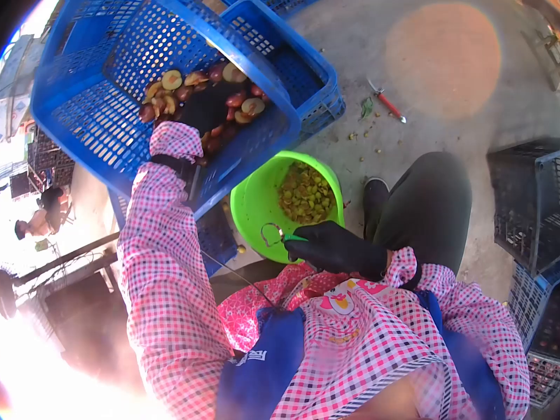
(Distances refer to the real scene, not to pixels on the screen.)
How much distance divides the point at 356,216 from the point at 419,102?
17.45 inches

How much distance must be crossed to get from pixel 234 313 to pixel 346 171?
0.525 m

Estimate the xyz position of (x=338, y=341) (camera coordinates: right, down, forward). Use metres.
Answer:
(0.063, 0.145, 0.198)

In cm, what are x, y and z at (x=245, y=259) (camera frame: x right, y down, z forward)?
(-14.6, 20.8, 89.1)

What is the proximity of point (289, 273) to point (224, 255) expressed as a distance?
1.340ft

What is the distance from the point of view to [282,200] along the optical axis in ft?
2.395

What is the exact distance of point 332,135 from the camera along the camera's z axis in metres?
0.644

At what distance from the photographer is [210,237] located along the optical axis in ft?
2.589

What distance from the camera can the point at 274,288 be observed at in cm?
47.0

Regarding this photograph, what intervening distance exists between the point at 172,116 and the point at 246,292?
20.25 inches

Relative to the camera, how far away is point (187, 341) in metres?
0.187

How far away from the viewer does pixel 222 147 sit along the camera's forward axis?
0.520 metres

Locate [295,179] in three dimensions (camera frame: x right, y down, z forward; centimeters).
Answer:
(5.1, -10.1, 70.4)

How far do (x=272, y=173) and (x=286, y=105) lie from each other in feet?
1.357

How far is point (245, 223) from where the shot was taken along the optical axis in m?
0.573

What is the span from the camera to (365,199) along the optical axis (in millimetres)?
622

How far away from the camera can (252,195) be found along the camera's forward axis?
0.603 metres
